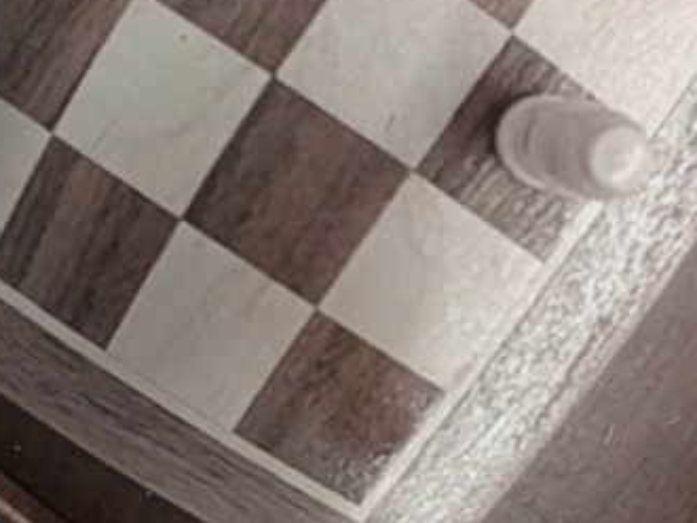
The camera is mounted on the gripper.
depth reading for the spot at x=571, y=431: 6 inches
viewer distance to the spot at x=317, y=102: 5 inches
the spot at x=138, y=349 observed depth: 5 inches
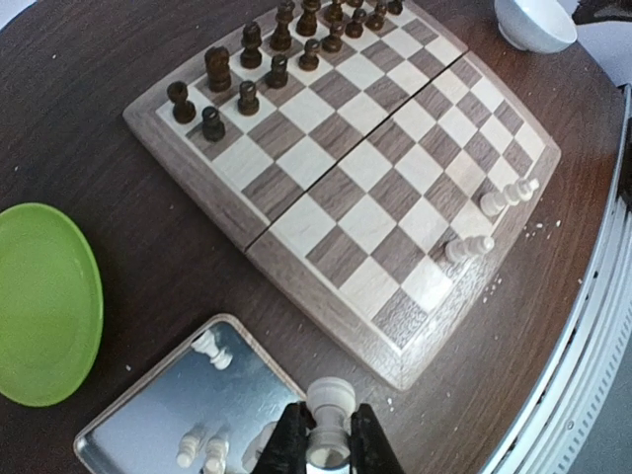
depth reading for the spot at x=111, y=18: 9 inches
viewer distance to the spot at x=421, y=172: 9 inches
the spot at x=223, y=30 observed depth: 10 inches
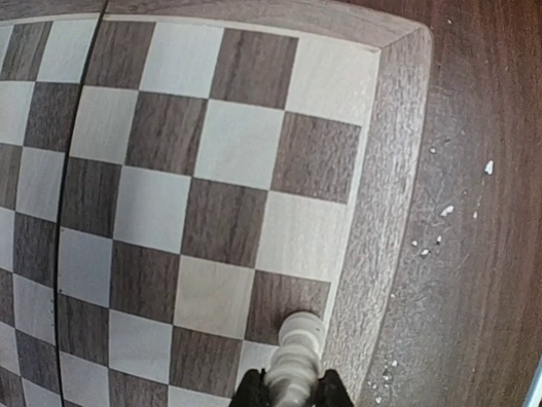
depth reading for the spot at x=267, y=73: 5 inches
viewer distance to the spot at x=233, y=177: 5 inches
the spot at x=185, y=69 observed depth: 5 inches
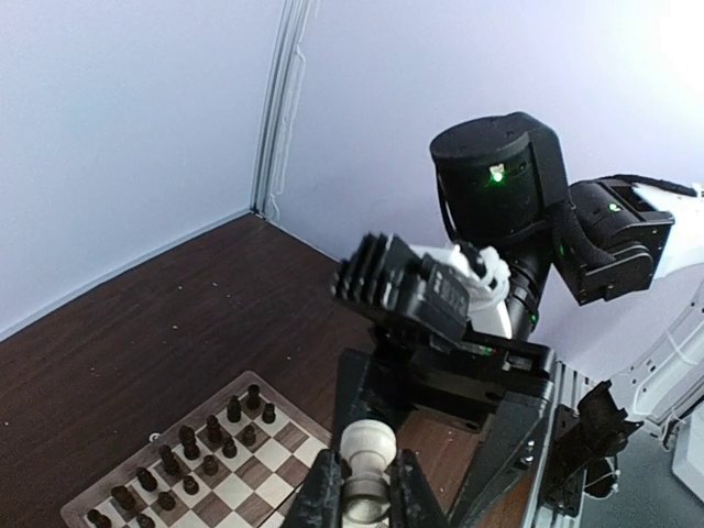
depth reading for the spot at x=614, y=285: 7 inches
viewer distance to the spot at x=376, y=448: 4 inches
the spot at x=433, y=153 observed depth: 7 inches
